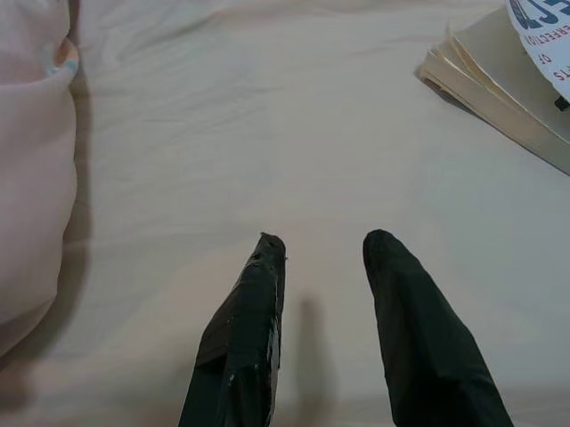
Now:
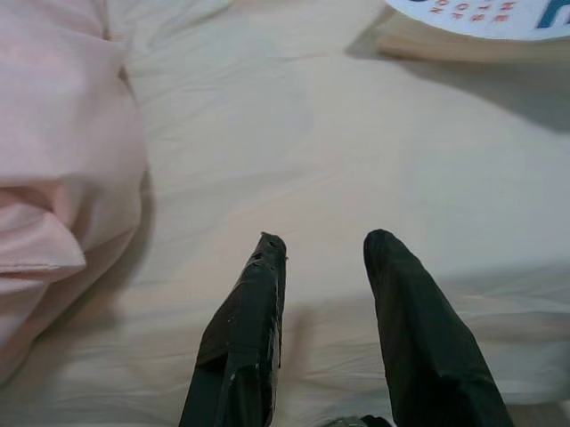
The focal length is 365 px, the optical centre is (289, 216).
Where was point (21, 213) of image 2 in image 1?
out of view
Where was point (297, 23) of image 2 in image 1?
[280, 44]
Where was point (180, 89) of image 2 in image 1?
[141, 116]
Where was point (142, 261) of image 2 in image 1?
[66, 328]
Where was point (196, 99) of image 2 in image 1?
[156, 130]
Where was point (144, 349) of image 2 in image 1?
out of view
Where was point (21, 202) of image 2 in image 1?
out of view
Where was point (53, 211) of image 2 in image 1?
out of view
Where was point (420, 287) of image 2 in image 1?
on the gripper
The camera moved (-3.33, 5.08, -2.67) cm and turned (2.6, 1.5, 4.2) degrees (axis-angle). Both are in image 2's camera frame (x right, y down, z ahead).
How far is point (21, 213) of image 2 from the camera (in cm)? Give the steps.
Same point in image 1: out of view, so can't triangulate
Estimated depth ≈ 11.5 cm
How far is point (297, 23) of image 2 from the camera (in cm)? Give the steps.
Same point in image 1: (280, 44)
Lens distortion: small
Corrected for the turn = (280, 44) rotated by (-2.6, -1.5, -4.2) degrees = (259, 65)
Shift in y = 65 − 23 = 42 px
Pixels from centre = 65 − 216 = -151 px
Depth = (focal length × move down − pixels from centre × move ahead) / shift = (365 × 5.08 − (-151) × (-2.67)) / 42 = (1854.2 − 403.17) / 42 = 1451.03 / 42 = 34.5 cm
